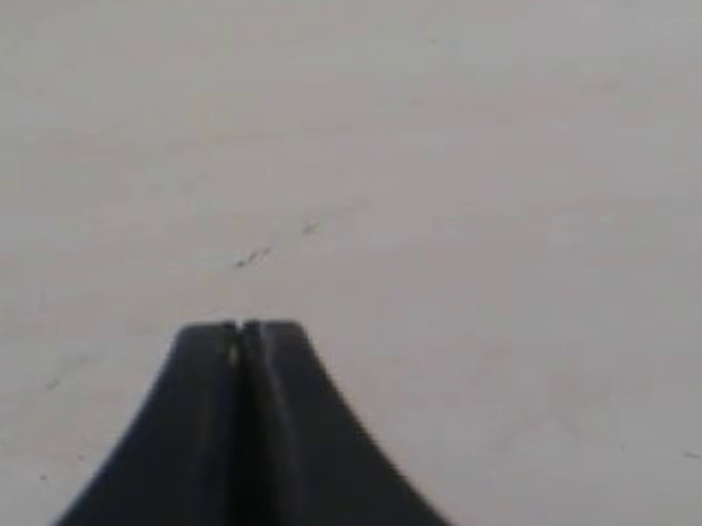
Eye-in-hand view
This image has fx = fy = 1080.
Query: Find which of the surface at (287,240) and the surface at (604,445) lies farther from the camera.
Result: surface at (287,240)
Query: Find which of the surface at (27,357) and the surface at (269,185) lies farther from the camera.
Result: surface at (269,185)
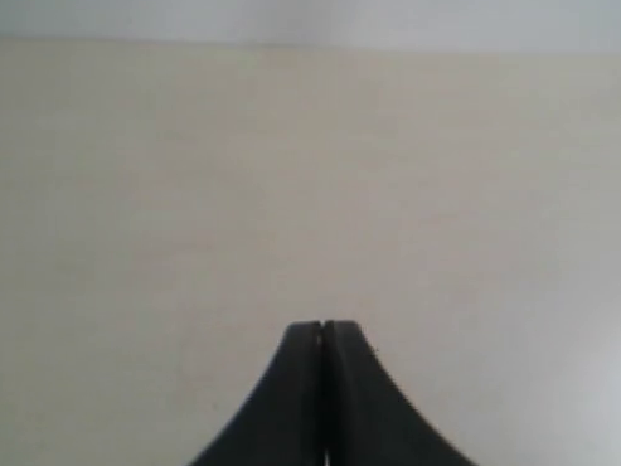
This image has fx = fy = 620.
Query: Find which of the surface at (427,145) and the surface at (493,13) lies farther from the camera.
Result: surface at (493,13)
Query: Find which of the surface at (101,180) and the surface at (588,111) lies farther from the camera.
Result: surface at (588,111)
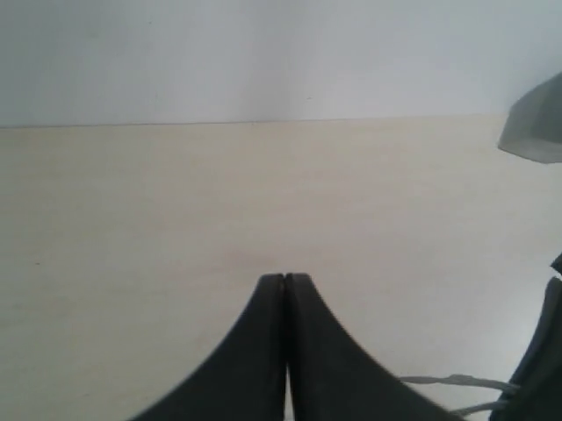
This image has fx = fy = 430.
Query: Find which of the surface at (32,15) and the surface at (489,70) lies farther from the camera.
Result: surface at (489,70)
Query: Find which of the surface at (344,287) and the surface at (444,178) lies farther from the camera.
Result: surface at (444,178)
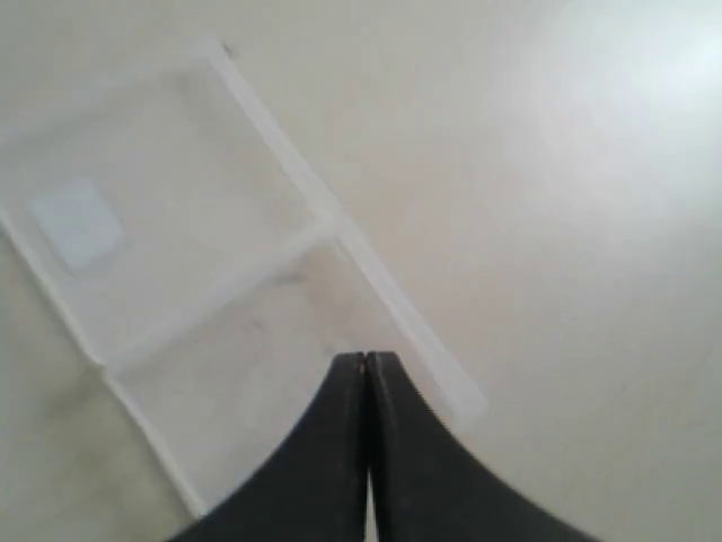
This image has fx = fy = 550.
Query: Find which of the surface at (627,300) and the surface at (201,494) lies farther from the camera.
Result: surface at (627,300)
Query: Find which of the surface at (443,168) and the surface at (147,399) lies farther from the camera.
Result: surface at (443,168)
